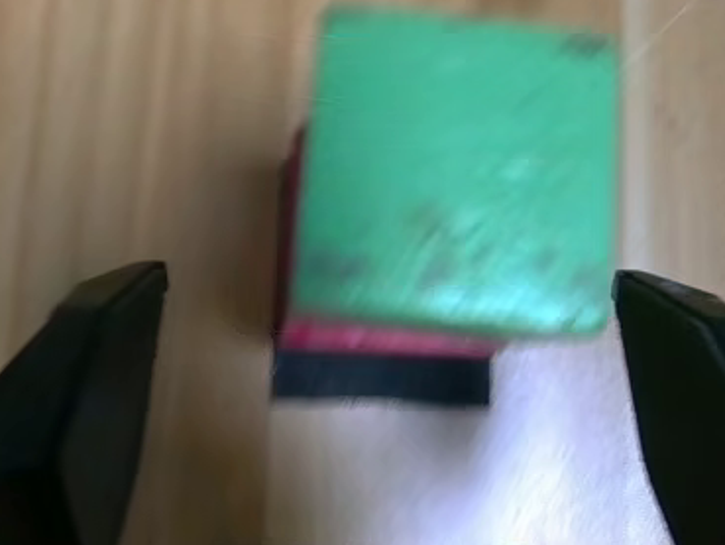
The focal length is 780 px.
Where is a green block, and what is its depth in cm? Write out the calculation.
Location: (460, 185)
Endpoints: (304, 157), (613, 192)
Apparent size = √((613 - 304)² + (192 - 157)²) = 311 px
Actual size ≈ 4.1 cm
Distance from the camera = focal length · actual size / apparent size = 780 · 4.1 / 311 = 10.3 cm
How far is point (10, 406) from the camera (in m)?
0.081
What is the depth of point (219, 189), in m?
0.178
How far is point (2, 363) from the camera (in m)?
0.168
